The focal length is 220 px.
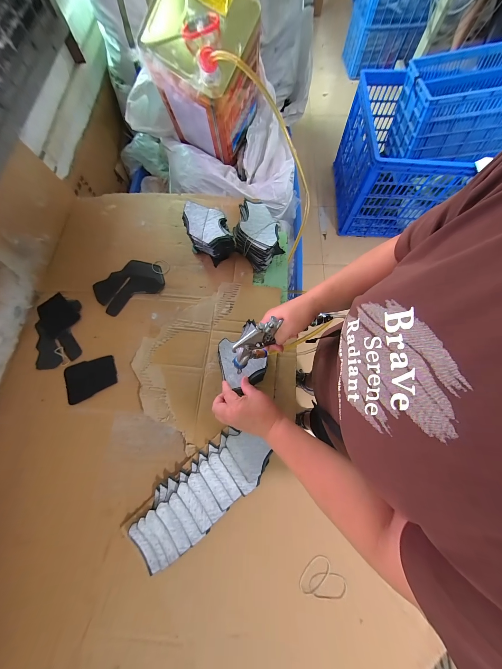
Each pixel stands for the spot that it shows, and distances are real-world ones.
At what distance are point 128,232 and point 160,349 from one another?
399mm

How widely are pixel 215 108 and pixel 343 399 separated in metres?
0.781

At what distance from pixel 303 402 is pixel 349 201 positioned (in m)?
1.295

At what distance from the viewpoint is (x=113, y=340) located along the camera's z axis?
0.592 meters

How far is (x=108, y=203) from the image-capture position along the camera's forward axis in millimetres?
733

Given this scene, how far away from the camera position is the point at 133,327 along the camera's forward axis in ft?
1.987

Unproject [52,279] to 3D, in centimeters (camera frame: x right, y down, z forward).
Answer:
(-58.2, -16.2, 65.8)

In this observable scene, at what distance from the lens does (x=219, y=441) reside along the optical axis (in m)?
0.519

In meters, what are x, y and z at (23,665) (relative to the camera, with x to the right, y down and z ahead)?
(-0.416, 0.606, 0.410)

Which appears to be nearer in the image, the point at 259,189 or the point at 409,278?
the point at 409,278

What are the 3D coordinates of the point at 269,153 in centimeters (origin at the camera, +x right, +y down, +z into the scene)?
(7.0, -67.1, 83.1)

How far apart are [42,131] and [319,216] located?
4.982ft

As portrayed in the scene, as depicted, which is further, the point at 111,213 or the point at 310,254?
the point at 310,254

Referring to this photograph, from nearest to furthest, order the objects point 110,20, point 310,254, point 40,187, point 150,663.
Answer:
point 150,663 → point 40,187 → point 110,20 → point 310,254

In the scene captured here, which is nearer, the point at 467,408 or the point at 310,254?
the point at 467,408

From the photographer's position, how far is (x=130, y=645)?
0.427 meters

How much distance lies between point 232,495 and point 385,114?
2221 millimetres

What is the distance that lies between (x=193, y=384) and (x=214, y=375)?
0.177ft

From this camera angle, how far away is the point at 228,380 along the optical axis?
0.461 meters

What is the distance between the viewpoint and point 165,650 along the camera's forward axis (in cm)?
42.4

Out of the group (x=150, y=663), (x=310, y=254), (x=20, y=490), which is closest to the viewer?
(x=150, y=663)

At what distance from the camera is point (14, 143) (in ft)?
1.901

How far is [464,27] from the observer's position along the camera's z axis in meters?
1.474
